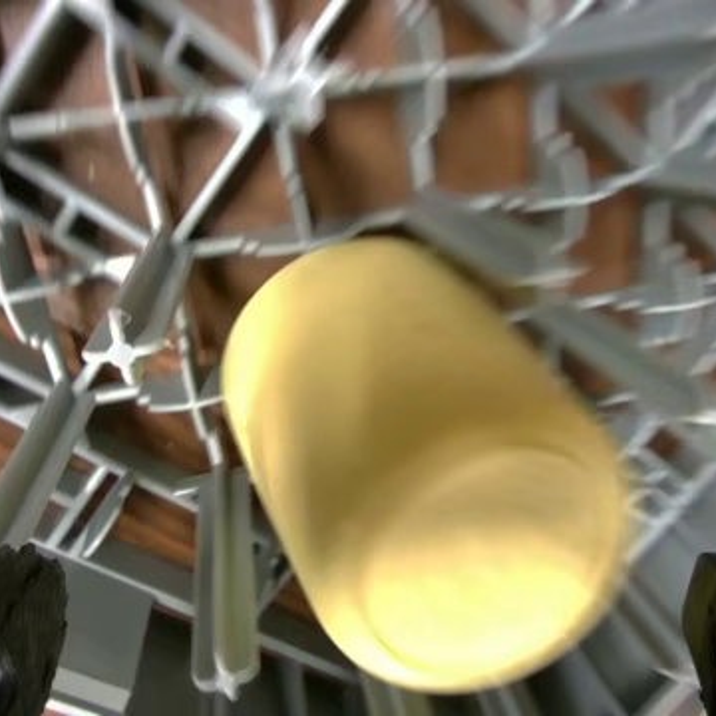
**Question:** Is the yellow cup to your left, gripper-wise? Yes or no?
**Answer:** no

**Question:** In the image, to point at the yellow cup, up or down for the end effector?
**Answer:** up

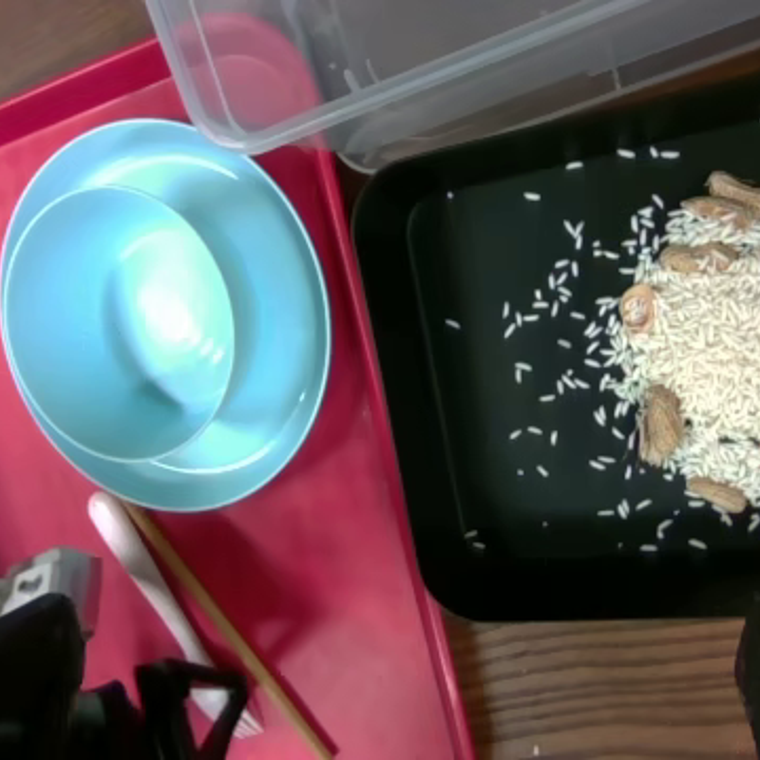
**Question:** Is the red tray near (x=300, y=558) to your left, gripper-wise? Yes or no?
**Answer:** yes

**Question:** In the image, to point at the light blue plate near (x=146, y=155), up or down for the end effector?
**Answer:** up

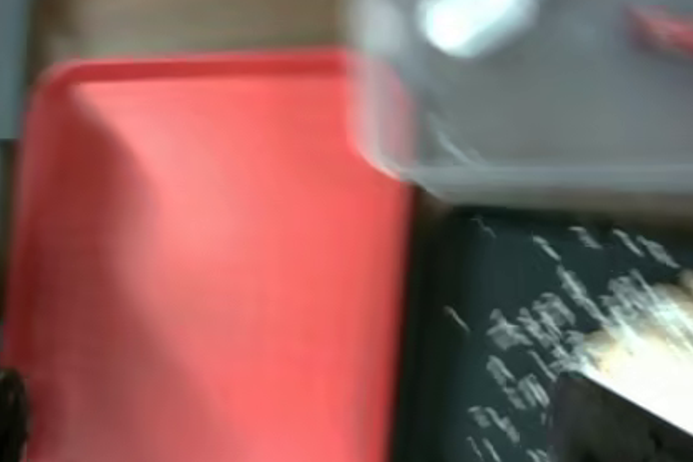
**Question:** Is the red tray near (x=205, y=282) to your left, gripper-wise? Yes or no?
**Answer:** yes

